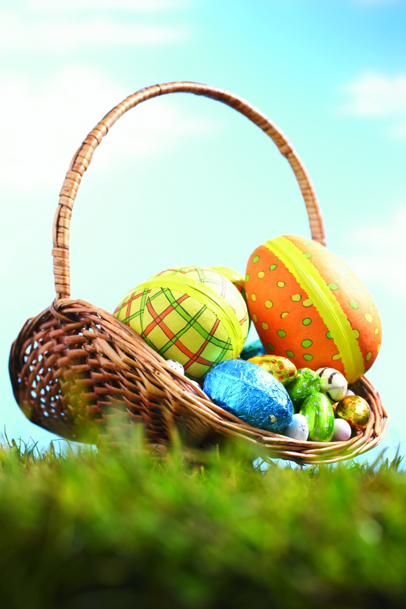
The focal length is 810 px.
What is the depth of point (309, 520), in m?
0.412
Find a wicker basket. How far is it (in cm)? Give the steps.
Position in the image: (122, 365)
Edge pixels: (79, 149), (189, 444)
Size in pixels = sqrt((189 - 79)^2 + (444 - 149)^2) = 315 px
Real size: about 25.0 cm
Distance = focal length * real size / size in pixels = 810 * 25.0 / 315 = 64.3 cm
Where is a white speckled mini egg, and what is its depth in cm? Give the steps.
Position in the image: (332, 383)
Edge pixels: (323, 367), (341, 398)
Size in pixels = sqrt((341 - 323)^2 + (398 - 367)^2) = 36 px
Real size: about 3.0 cm
Distance = focal length * real size / size in pixels = 810 * 3.0 / 36 = 67.5 cm
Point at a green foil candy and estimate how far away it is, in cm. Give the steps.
Position in the image: (319, 417)
Edge pixels: (314, 393), (323, 441)
Size in pixels = sqrt((323 - 314)^2 + (441 - 393)^2) = 49 px
Real size: about 3.8 cm
Distance = focal length * real size / size in pixels = 810 * 3.8 / 49 = 62.8 cm
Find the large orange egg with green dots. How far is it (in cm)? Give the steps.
Position in the image: (312, 307)
Edge pixels: (255, 250), (369, 366)
Size in pixels = sqrt((369 - 255)^2 + (366 - 250)^2) = 163 px
Real size: about 14.1 cm
Distance = focal length * real size / size in pixels = 810 * 14.1 / 163 = 70.1 cm
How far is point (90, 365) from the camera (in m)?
0.635
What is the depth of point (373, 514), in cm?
42.3
